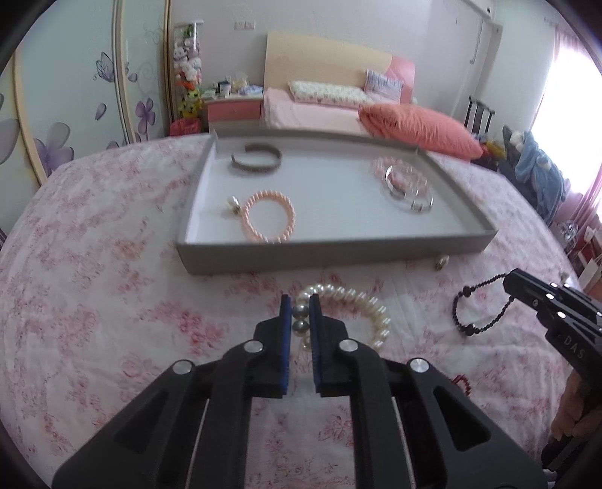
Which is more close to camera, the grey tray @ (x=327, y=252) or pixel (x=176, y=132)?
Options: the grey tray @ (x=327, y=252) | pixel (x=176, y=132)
the grey tray @ (x=327, y=252)
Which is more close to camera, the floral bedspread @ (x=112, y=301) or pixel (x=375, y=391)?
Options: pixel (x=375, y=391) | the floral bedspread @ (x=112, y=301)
pixel (x=375, y=391)
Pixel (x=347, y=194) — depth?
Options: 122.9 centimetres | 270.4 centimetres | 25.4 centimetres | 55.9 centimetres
25.4 centimetres
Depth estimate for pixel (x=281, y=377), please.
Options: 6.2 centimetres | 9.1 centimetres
6.2 centimetres
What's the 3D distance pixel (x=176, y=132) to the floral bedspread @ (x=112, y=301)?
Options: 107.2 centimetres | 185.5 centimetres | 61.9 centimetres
185.5 centimetres
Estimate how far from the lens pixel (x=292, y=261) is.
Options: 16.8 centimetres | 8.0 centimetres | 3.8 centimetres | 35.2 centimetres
16.8 centimetres
